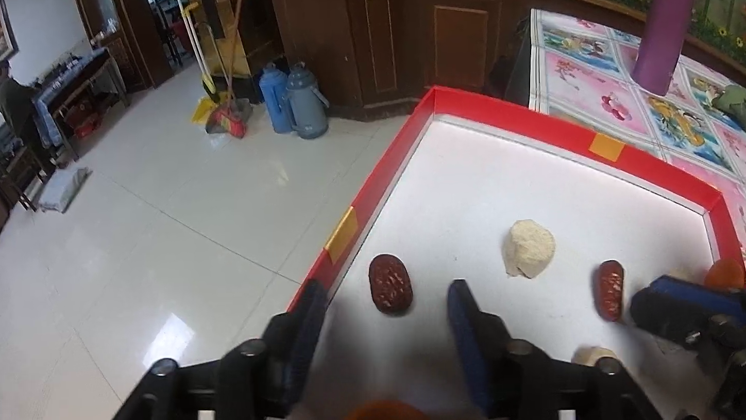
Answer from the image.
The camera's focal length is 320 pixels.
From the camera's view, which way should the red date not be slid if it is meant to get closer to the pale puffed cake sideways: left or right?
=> left
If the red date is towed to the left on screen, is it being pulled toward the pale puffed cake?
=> no
